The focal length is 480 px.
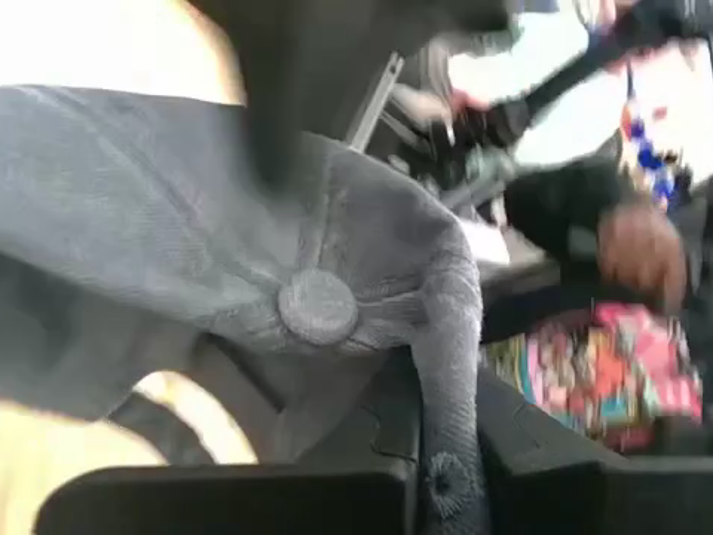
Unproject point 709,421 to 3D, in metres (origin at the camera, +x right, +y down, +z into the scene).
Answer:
(0.524, 0.228, 0.686)

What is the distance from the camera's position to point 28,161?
0.127 meters

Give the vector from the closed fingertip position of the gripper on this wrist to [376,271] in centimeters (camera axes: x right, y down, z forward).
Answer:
(-0.9, -1.9, 0.9)

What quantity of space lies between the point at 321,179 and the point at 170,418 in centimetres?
26.1

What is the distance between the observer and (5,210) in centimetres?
12.7

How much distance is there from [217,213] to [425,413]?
0.082 meters

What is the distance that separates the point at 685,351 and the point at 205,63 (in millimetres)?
776

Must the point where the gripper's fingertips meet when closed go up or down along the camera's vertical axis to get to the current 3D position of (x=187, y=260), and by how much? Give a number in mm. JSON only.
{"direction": "up", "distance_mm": 22}

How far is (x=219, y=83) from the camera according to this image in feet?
1.613

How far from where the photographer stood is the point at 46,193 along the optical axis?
0.420ft

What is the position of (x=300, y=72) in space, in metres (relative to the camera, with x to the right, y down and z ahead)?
(-0.012, -0.042, 0.105)

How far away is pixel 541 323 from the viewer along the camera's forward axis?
837 millimetres

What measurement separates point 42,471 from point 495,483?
282 mm

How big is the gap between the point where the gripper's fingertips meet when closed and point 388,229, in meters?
0.031

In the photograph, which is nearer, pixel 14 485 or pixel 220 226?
pixel 220 226

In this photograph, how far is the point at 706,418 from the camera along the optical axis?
689 millimetres

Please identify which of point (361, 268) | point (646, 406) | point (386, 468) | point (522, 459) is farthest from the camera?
point (646, 406)

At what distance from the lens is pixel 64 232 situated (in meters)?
0.130

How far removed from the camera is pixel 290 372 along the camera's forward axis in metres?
0.142

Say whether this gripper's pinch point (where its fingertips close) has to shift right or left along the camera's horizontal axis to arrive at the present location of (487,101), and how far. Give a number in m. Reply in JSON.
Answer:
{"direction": "right", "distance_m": 0.190}

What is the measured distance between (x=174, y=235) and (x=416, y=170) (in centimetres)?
69.6

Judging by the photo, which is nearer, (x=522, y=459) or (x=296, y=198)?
(x=522, y=459)

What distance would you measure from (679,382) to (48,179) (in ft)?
2.776

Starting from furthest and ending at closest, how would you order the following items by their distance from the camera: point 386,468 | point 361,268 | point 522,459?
1. point 361,268
2. point 522,459
3. point 386,468

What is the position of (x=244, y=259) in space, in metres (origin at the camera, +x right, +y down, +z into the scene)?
(-0.030, -0.002, 0.129)

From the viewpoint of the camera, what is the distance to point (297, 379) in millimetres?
142

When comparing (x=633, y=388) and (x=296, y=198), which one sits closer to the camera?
(x=296, y=198)
